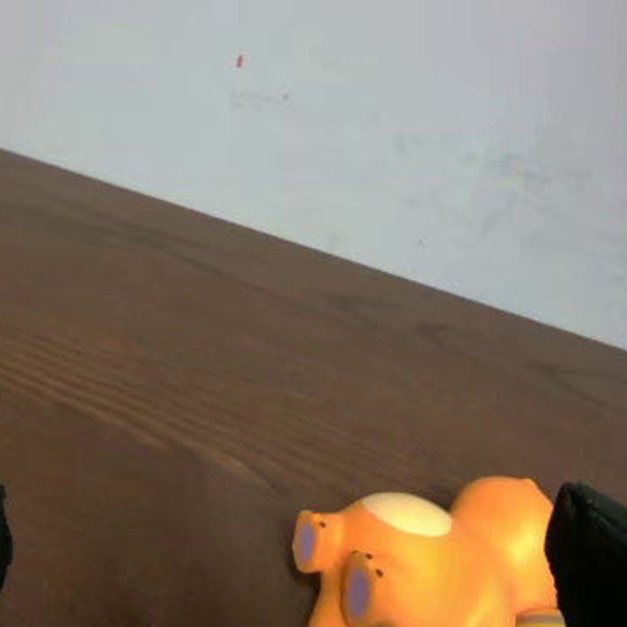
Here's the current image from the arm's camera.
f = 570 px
left/right + up/down from the gripper's centerline to the toy at (418,565)
Measure in centimetres. Answer in a sentence. -> Along its own axes, the gripper should go toward the toy at (418,565) by 5.8 centimetres to the right and 10.9 centimetres down.
